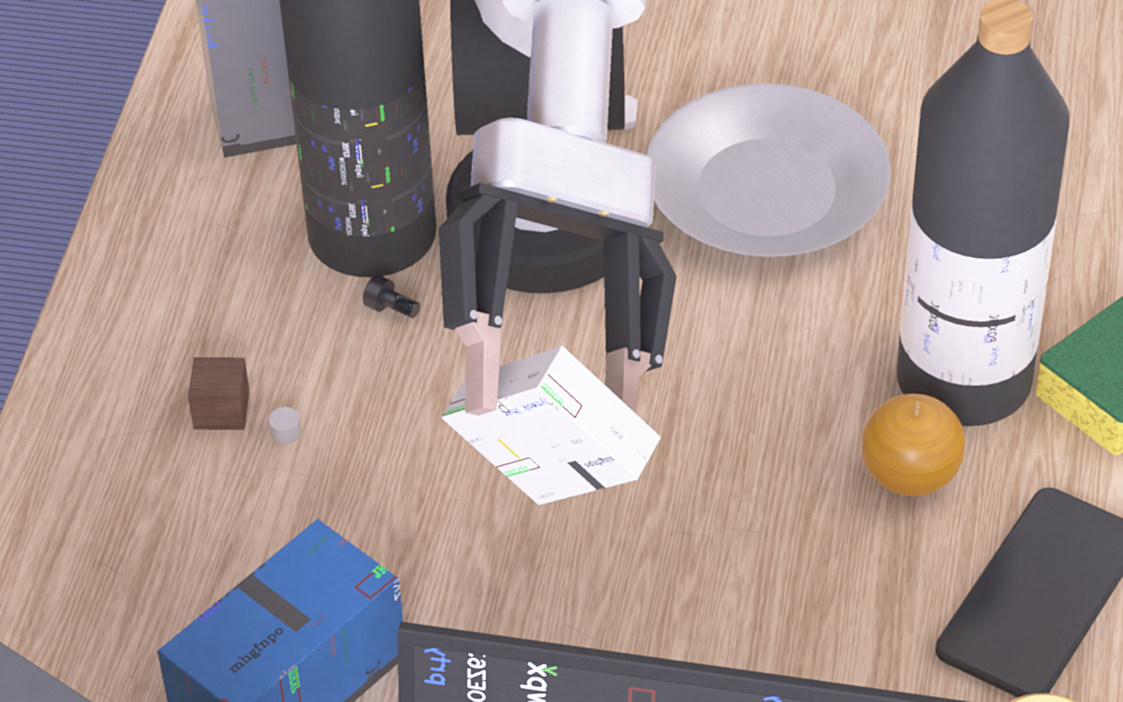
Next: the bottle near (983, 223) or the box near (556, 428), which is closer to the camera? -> The box.
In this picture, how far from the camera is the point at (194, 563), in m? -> 1.88 meters.
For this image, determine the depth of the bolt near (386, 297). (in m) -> 2.01 meters.
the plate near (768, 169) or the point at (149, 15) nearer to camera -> The plate near (768, 169).
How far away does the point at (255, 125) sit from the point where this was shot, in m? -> 2.11 meters.
